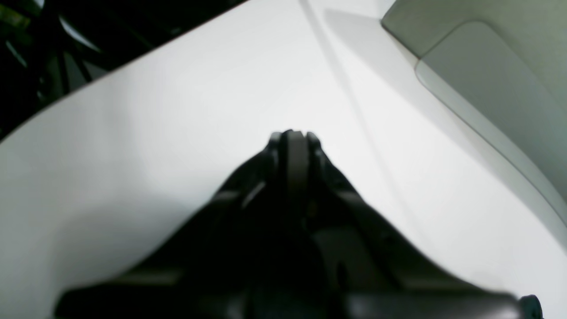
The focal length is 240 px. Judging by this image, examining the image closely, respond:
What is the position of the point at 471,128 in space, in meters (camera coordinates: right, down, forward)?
(0.357, -0.065, 0.465)

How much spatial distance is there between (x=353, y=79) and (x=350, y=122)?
0.090 metres

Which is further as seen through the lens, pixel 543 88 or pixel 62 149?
pixel 543 88

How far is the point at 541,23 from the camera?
1.141ft

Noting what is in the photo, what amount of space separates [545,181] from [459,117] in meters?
0.240

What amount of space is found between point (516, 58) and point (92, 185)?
60.0cm

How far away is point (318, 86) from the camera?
34.5 cm

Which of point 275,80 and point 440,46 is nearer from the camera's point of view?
point 275,80

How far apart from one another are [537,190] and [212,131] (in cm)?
61.8

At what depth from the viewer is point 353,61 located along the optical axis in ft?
1.318

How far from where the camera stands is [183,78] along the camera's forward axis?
26.6cm

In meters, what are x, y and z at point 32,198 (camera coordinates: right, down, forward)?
(-0.189, 0.027, 0.174)

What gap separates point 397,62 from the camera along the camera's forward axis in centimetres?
45.4

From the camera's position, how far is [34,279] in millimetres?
156

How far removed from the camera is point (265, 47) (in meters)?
0.337

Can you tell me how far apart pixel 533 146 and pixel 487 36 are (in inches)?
9.60

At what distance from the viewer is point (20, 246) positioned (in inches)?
6.32

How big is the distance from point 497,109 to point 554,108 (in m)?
0.078

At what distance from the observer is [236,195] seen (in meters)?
0.080

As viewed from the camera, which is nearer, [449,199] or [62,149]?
[62,149]

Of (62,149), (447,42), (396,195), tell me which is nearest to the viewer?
(62,149)

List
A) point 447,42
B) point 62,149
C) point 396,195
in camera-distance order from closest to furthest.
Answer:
point 62,149, point 396,195, point 447,42

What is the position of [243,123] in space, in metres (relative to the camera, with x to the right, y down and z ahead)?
(-0.050, -0.043, 0.271)
